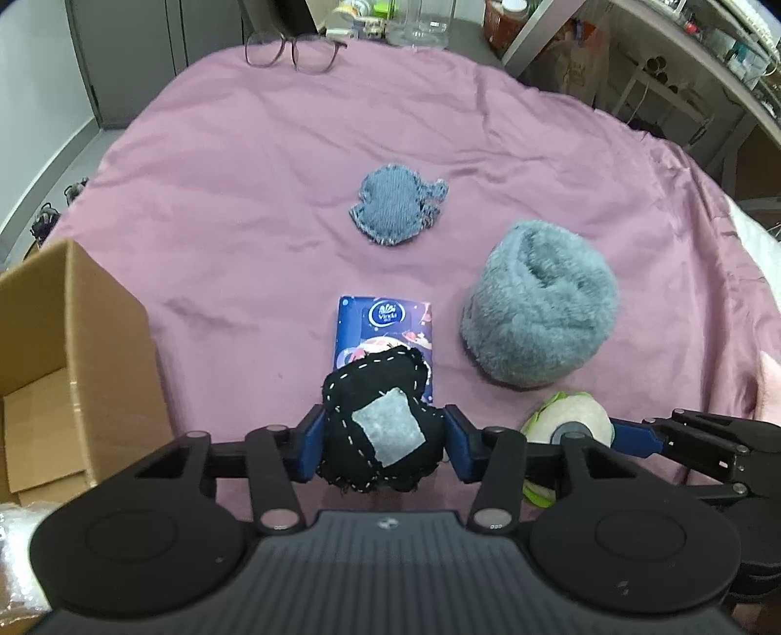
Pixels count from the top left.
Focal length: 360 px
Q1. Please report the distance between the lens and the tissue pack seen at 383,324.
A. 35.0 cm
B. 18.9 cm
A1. B.

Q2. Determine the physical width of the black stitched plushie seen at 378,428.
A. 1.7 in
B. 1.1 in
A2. A.

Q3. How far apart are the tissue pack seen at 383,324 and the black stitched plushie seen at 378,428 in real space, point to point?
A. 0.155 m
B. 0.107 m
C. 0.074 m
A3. C.

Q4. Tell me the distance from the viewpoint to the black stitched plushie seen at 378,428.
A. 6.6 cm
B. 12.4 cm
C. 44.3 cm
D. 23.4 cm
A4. B.

